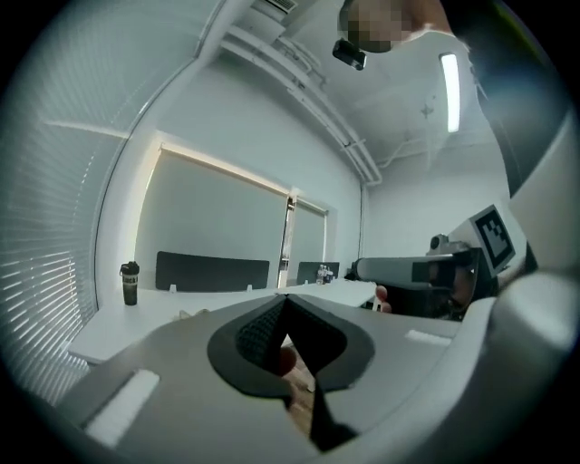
Input: Where along the depth axis is the surface at (245, 111), counting from the camera? Report lengths in meters.
Output: ~1.04 meters
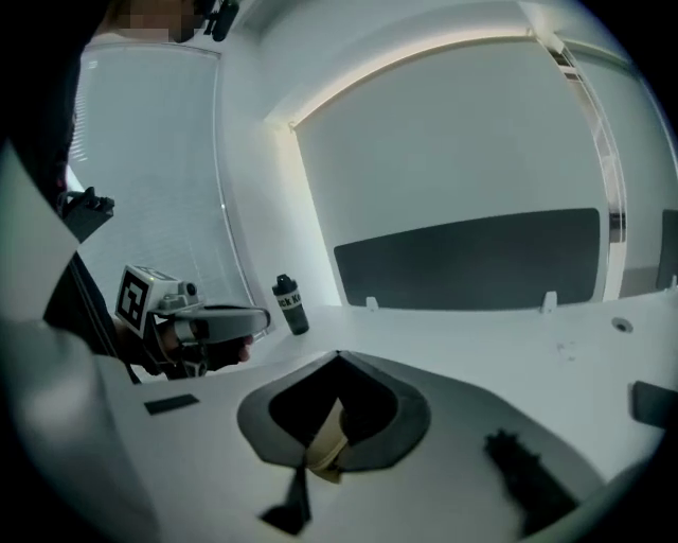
Input: Where along the depth axis is the surface at (368, 152), counting from the camera? Report lengths in meters.
Output: ~0.54 meters
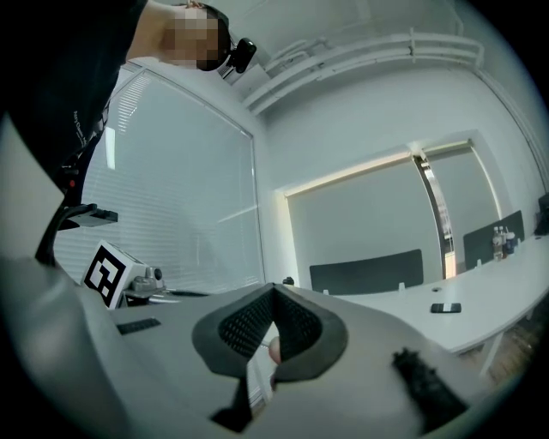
Input: Where along the depth axis is the surface at (287, 261), counting from the camera? Report lengths in meters.
Output: ~1.15 meters
